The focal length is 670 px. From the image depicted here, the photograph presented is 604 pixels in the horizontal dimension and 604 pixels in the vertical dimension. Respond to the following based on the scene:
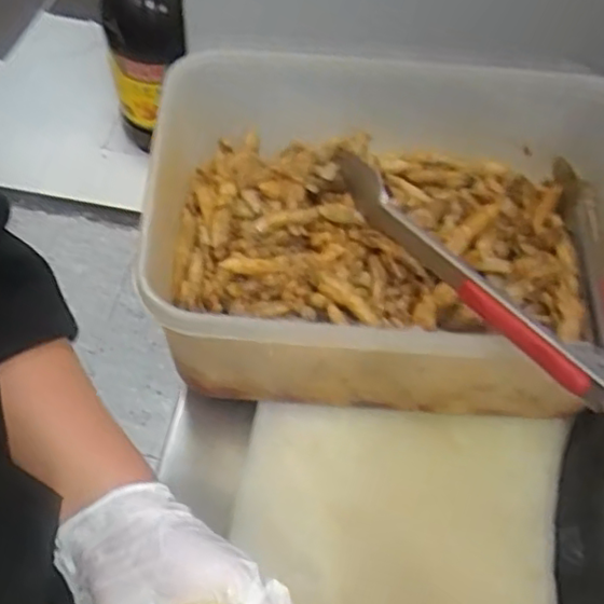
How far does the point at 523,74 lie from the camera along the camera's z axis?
53.0 cm

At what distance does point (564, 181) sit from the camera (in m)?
0.57

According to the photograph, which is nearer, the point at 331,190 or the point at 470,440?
the point at 470,440

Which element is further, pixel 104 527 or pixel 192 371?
pixel 192 371

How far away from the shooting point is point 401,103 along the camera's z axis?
1.859ft

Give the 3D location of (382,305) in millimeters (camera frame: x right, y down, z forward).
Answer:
(58, 7, 511)

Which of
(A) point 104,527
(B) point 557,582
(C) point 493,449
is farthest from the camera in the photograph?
(C) point 493,449

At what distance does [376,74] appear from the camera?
1.814ft

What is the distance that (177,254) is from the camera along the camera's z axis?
50.6 cm

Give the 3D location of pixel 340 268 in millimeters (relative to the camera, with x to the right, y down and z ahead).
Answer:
(27, -21, 519)

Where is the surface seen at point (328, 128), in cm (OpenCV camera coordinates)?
(1.9, -13.0, 57.1)

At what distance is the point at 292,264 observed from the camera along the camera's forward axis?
0.52 metres

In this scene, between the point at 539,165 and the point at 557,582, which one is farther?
the point at 539,165

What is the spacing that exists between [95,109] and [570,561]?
1667mm

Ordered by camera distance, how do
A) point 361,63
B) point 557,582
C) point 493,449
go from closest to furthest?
1. point 557,582
2. point 493,449
3. point 361,63

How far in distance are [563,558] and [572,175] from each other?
0.29 meters

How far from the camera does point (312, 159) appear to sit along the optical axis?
1.855ft

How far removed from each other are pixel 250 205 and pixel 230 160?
0.132ft

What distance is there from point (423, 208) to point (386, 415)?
6.59 inches

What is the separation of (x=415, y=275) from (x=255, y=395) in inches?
6.27

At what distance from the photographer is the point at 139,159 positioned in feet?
5.62

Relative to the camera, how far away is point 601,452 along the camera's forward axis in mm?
467

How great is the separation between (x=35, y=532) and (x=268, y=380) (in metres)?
0.22
